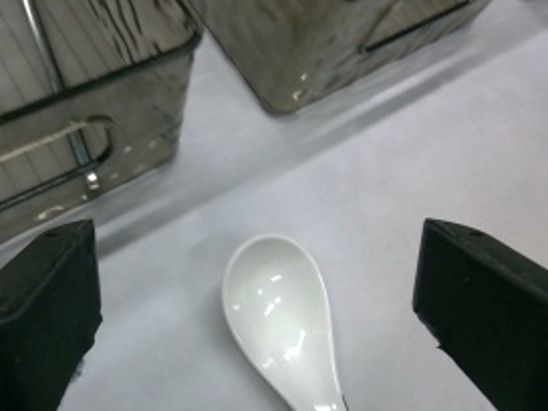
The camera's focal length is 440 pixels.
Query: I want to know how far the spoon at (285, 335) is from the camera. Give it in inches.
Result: 7.0
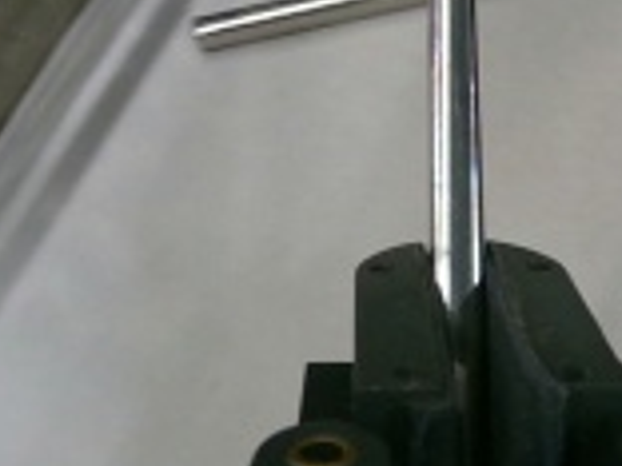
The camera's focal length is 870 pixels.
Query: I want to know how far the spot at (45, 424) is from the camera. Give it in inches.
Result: 7.4
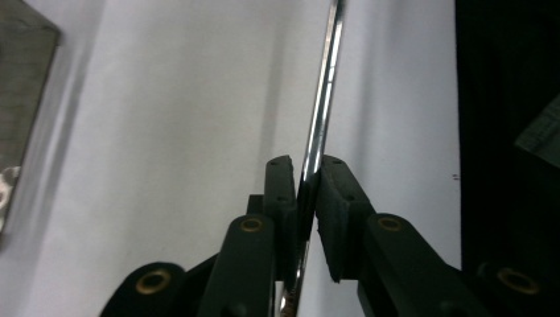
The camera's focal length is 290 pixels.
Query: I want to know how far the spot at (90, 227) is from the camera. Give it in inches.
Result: 6.2
